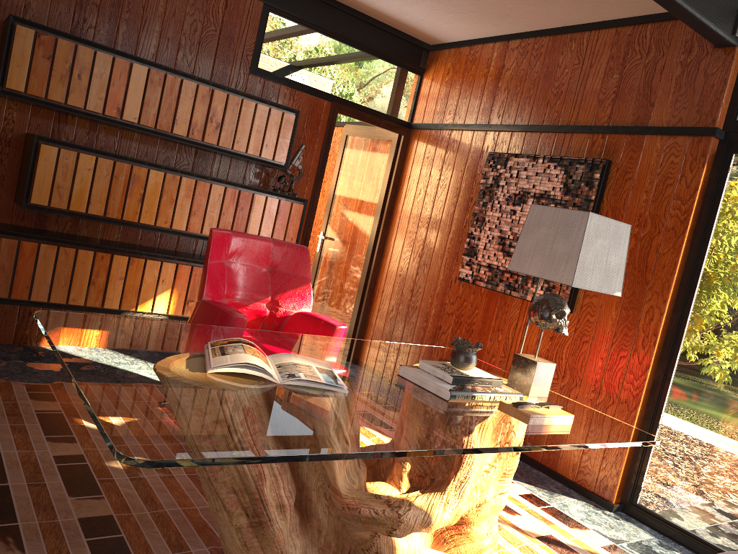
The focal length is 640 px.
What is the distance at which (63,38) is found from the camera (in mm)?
3281

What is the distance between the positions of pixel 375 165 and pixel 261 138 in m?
1.40

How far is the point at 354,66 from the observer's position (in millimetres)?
4630

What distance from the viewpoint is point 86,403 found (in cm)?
140

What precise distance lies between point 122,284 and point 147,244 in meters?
0.43

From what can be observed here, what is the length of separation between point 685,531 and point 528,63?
2.83 m

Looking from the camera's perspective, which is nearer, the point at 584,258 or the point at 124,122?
the point at 584,258

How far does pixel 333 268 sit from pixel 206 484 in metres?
3.62

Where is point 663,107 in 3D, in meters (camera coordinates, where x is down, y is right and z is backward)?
(-0.88, 1.53, -3.33)

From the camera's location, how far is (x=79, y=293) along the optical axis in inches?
140

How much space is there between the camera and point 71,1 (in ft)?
11.5

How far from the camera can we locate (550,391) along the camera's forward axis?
2.68 meters

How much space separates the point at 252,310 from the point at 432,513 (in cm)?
150

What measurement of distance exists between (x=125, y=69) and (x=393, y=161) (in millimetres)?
2205

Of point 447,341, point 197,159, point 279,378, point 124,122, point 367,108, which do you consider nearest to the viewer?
point 279,378

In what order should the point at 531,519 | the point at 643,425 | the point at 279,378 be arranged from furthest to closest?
the point at 643,425 → the point at 531,519 → the point at 279,378

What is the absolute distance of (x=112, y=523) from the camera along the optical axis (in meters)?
2.10

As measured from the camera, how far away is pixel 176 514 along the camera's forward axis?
2.24m

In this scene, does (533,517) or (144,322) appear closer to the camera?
(144,322)

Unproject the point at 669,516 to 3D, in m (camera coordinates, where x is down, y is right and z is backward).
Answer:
(1.16, 1.46, -3.11)

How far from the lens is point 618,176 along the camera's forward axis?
3.48 meters

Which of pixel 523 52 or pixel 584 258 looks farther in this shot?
pixel 523 52

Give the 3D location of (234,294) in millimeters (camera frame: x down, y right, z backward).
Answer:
(89, -678, -3223)
